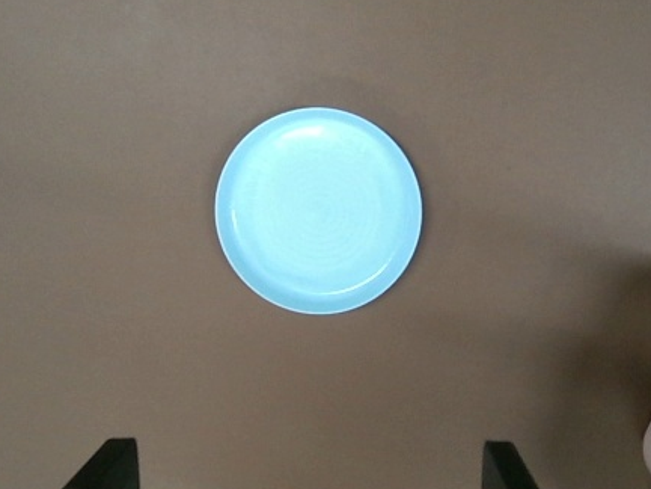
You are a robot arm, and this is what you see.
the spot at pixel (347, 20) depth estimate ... 51.0 cm.
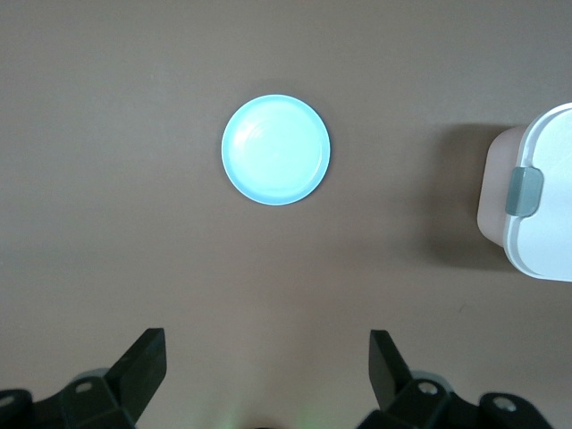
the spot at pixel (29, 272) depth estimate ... 66.0 cm.
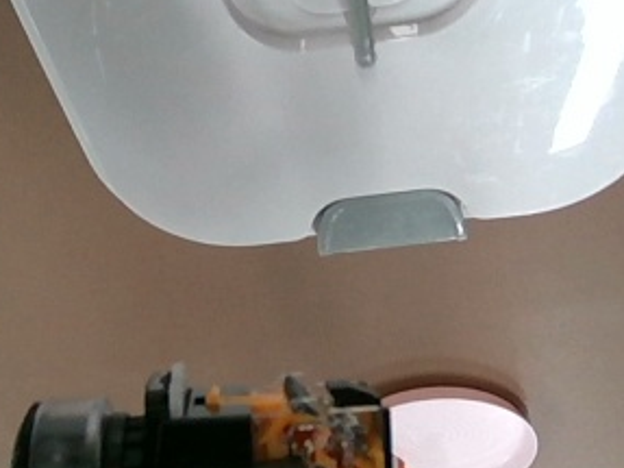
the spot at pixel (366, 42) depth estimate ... 29.1 cm.
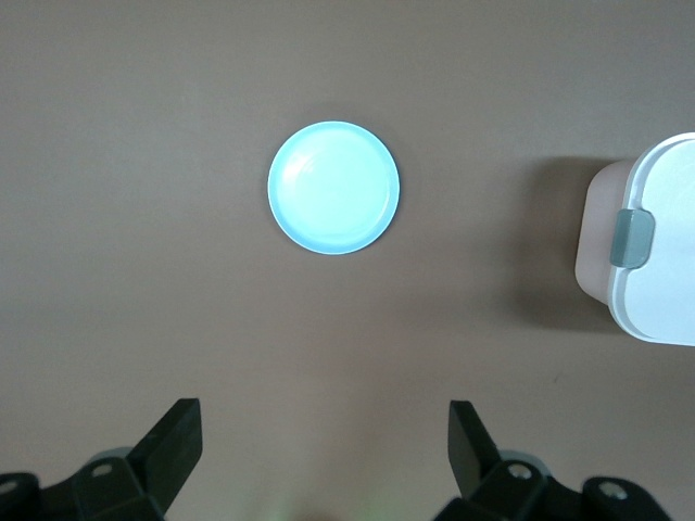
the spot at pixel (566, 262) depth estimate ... 62.5 cm.
